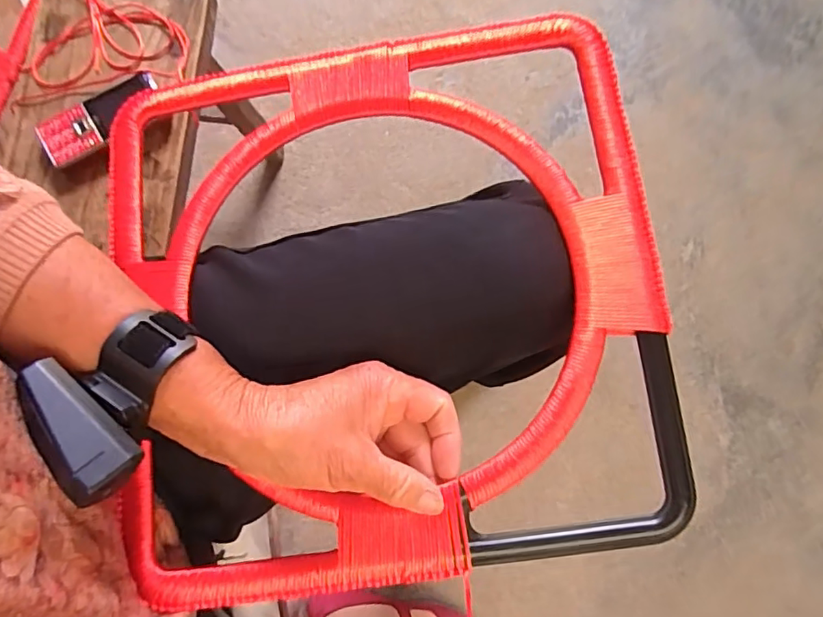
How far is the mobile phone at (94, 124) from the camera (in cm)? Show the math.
Edges: (40, 146), (157, 87)
Actual span parallel to the image plane ≈ 13.7 cm
Apparent span = √((157 - 40)² + (146 - 87)²) = 131 px
Focal length ≈ 540 px
Depth = focal length · actual span / apparent span = 540 · 13.7 / 131 = 56.5 cm
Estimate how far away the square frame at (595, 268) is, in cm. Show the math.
Edges: (122, 496), (682, 411)
Actual span parallel to the image plane ≈ 34.7 cm
Apparent span = √((682 - 122)² + (496 - 411)²) = 566 px
Depth = focal length · actual span / apparent span = 540 · 34.7 / 566 = 33.1 cm
